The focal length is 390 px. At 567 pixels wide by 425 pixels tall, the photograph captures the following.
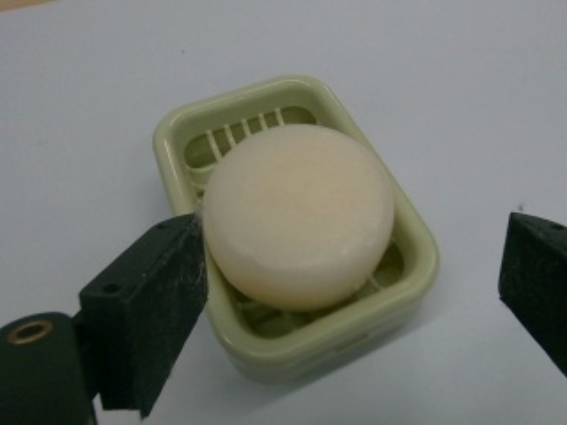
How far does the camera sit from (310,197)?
0.133 m

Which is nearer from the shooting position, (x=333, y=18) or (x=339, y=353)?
(x=339, y=353)

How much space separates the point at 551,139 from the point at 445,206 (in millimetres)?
79

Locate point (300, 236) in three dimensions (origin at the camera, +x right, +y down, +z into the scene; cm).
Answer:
(0.6, 0.8, 12.7)

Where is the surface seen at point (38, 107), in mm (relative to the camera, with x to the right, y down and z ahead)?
(-139, -60, 228)

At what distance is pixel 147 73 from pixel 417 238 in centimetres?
19.0

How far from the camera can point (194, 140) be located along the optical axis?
0.597 ft

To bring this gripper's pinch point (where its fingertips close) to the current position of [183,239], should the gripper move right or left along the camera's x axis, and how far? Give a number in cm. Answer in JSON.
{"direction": "left", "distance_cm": 4.0}

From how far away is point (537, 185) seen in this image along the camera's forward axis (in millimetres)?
184

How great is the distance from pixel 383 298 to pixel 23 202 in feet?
0.577

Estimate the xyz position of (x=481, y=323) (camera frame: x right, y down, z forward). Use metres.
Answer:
(0.081, 0.045, 0.152)

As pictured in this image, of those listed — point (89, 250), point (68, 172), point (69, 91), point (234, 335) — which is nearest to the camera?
point (234, 335)

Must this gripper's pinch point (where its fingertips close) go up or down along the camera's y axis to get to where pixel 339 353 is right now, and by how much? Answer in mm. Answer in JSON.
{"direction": "down", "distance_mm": 45}

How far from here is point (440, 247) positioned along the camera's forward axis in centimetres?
17.0

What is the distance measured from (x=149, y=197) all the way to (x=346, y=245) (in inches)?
4.35

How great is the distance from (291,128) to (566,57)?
203mm

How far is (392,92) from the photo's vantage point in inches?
8.71

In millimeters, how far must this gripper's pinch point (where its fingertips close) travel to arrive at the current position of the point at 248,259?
33

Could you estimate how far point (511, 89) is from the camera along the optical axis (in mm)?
218

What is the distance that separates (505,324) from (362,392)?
6.6 cm

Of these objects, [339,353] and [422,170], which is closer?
[339,353]

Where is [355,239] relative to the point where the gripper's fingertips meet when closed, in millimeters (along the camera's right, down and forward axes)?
(6, 2, 13)

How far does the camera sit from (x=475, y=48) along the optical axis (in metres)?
0.238

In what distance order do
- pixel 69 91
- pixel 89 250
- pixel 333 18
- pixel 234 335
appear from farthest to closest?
1. pixel 333 18
2. pixel 69 91
3. pixel 89 250
4. pixel 234 335

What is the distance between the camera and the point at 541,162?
19.0cm

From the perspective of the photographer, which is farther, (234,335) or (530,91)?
(530,91)

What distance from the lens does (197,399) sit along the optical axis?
0.145 metres
